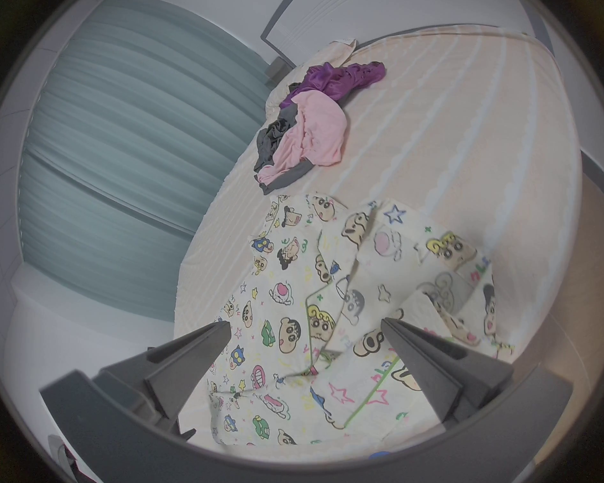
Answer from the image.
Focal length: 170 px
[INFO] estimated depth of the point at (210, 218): 99.9 cm
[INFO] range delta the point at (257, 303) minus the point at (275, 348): 6.7 cm
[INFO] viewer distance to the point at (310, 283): 24.0 cm
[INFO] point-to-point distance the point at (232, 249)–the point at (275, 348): 34.6 cm
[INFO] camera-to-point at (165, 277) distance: 154.5 cm
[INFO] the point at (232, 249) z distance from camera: 50.1 cm
